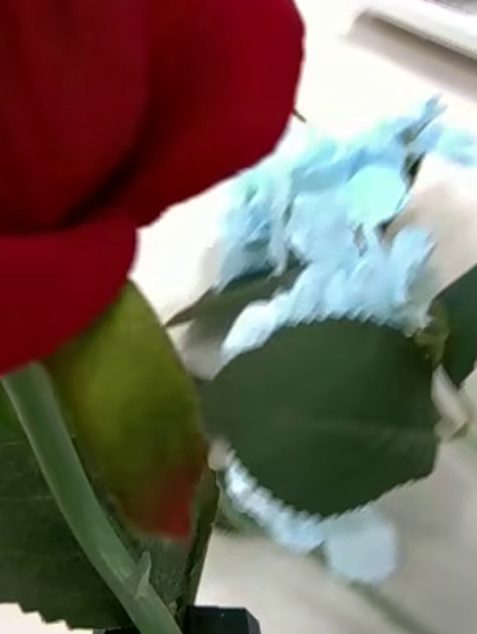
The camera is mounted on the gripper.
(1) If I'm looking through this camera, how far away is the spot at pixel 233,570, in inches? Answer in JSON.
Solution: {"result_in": 12.5}
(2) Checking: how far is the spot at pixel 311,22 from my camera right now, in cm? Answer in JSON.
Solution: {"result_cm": 60.8}
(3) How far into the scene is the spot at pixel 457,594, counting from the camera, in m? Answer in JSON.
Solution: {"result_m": 0.325}
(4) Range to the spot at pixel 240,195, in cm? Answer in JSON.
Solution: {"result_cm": 42.5}
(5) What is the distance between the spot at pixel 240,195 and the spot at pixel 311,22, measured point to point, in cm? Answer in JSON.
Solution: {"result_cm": 27.7}
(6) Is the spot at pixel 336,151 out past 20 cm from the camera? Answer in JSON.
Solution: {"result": true}
